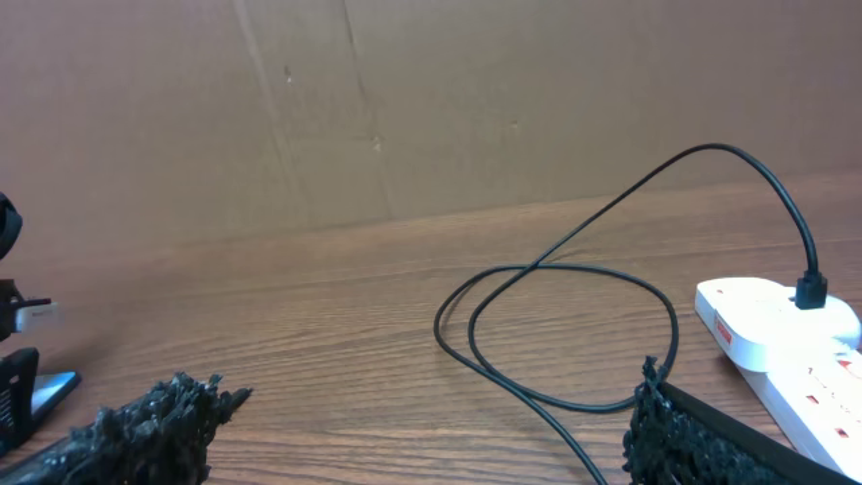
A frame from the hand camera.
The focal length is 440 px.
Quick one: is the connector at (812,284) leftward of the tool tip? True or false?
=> False
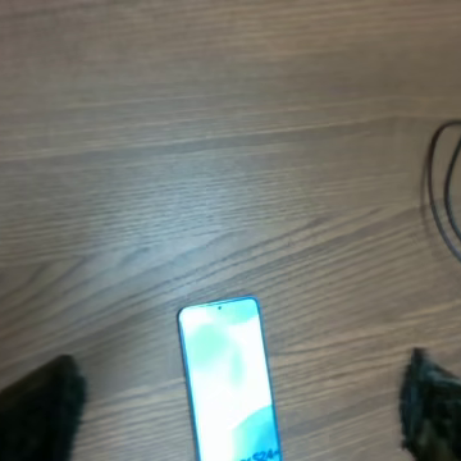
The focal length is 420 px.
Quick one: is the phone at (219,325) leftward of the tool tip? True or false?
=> True
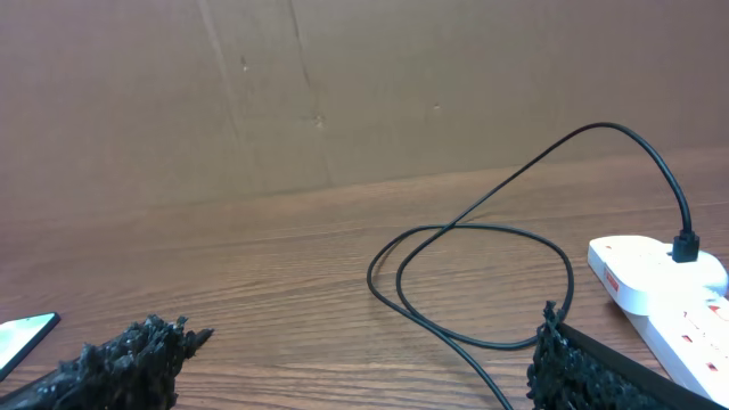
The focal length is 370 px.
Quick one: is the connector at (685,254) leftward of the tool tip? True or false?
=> False
